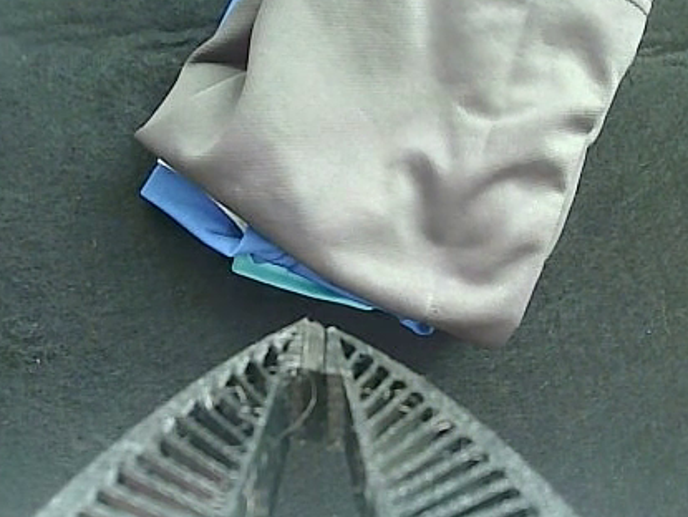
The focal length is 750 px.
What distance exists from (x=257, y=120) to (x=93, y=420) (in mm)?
133

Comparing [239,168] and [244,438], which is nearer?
[244,438]

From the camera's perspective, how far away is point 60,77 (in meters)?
0.301

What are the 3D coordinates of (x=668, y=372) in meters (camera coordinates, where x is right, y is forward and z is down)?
(0.168, 0.396, 0.059)

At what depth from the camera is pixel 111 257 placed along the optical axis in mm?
303

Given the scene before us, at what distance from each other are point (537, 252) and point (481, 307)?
3.1cm

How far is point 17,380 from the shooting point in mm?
288

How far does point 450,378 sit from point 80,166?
7.44 inches

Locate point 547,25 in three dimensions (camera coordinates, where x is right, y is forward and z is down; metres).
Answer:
(0.081, 0.298, -0.093)

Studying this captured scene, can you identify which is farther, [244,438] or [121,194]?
[121,194]

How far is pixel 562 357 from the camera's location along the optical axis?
376mm

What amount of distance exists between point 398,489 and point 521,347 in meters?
0.285

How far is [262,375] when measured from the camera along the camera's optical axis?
0.387 ft

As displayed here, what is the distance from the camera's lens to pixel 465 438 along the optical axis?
10.3 centimetres

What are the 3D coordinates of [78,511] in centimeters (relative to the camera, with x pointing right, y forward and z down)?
(-3.0, 8.8, 2.9)

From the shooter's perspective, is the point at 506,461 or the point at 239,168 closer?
the point at 506,461

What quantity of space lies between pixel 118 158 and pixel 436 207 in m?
0.131

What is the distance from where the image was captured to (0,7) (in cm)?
29.6

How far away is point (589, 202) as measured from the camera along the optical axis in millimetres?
388

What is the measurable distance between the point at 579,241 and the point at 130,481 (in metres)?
0.328

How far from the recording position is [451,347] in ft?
1.168
